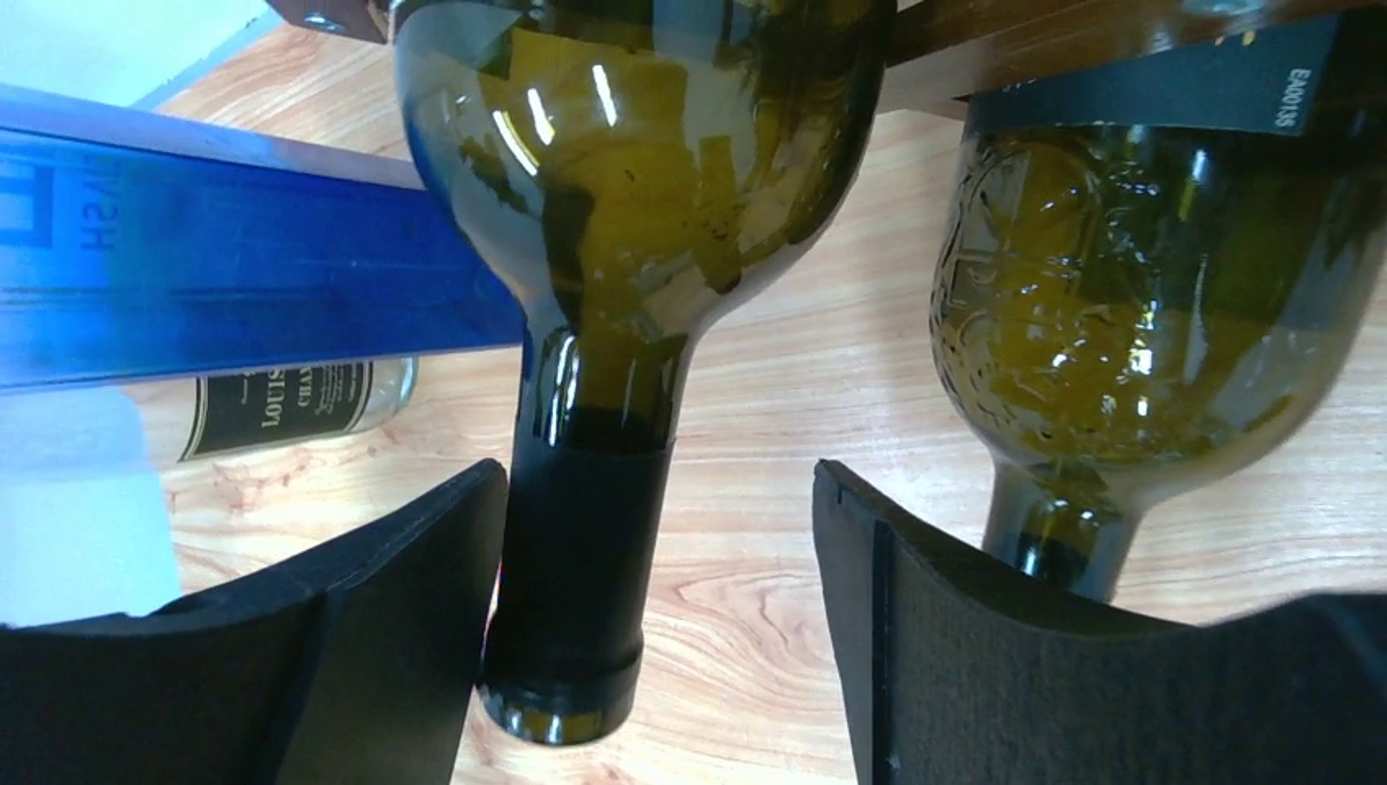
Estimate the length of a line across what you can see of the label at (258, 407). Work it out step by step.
Actual size ~ 7.8 cm
Edges: (195, 419), (370, 387)
Size in the image = sqrt((370 - 195)**2 + (419 - 387)**2) = 178 px
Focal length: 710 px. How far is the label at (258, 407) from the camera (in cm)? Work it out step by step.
Distance from the camera = focal length * actual size / size in the image = 710 * 7.8 / 178 = 31.1 cm
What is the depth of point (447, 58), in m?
0.093
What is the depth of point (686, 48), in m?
0.085
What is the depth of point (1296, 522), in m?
0.198
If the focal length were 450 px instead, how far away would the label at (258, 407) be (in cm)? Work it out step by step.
Distance from the camera = focal length * actual size / size in the image = 450 * 7.8 / 178 = 19.7 cm
